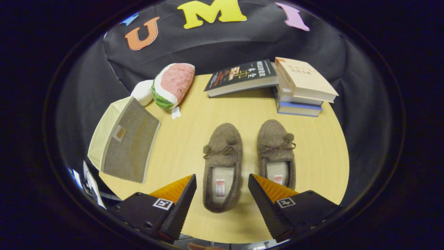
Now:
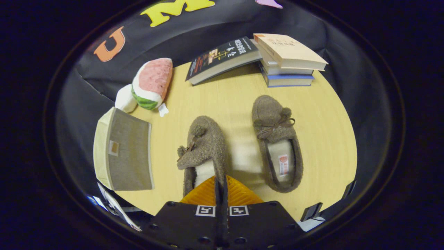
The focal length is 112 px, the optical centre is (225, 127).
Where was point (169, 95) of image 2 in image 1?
[185, 100]
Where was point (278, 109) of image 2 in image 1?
[283, 134]
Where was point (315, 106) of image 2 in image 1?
[316, 135]
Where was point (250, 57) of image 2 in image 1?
[268, 81]
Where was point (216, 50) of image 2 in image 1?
[238, 68]
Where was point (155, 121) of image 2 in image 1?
[166, 121]
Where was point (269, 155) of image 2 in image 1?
[266, 172]
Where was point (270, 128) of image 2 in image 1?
[272, 149]
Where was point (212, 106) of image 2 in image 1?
[223, 120]
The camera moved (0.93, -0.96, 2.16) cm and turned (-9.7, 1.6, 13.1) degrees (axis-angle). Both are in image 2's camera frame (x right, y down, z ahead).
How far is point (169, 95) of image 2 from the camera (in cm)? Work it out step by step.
Match in image 1: (185, 100)
Lens distortion: too large to triangulate
Depth ≈ 39.2 cm
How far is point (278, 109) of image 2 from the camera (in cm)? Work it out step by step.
Match in image 1: (283, 134)
Lens distortion: too large to triangulate
Depth ≈ 20.5 cm
